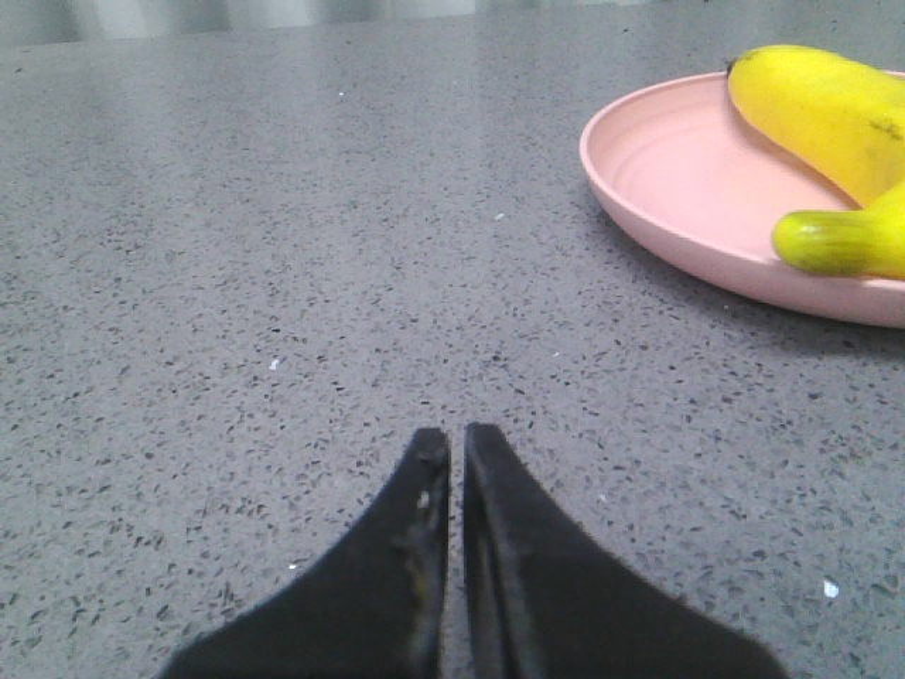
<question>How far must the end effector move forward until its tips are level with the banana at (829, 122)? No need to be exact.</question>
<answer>0.18m</answer>
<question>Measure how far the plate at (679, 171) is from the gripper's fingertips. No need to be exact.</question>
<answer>0.24m</answer>
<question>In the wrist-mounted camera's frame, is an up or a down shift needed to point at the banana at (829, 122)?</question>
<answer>up</answer>
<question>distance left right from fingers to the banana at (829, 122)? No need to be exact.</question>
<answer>right: 0.15m</answer>
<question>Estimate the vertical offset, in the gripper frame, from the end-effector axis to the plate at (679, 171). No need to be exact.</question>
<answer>up: 0.02m</answer>
